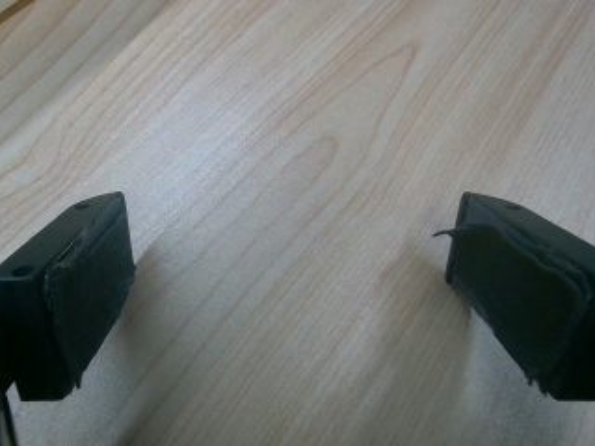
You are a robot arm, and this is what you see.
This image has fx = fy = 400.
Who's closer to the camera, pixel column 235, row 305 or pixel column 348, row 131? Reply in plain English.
Between pixel column 235, row 305 and pixel column 348, row 131, the lens is nearest to pixel column 235, row 305.
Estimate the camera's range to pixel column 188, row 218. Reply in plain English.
The depth of pixel column 188, row 218 is 10.4 cm.
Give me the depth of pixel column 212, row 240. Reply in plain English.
Pixel column 212, row 240 lies at roughly 10.2 cm from the camera.
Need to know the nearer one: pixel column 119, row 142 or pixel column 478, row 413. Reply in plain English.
From the camera's viewpoint, the closer of pixel column 119, row 142 and pixel column 478, row 413 is pixel column 478, row 413.
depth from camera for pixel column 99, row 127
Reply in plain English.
The estimated depth of pixel column 99, row 127 from the camera is 11.4 cm.
